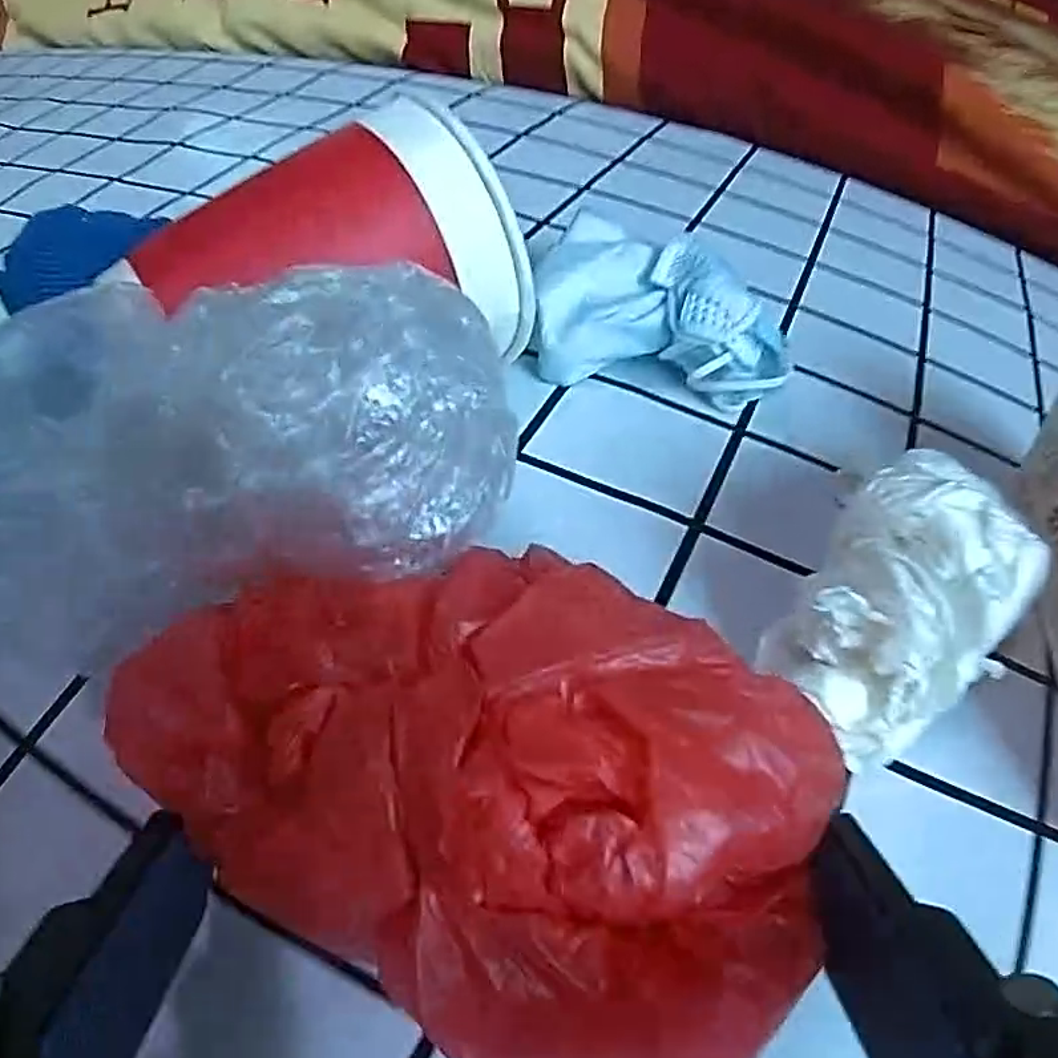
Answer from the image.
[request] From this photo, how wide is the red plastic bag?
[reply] approximately 5.7 cm
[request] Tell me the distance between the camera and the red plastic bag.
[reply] approximately 8.6 cm
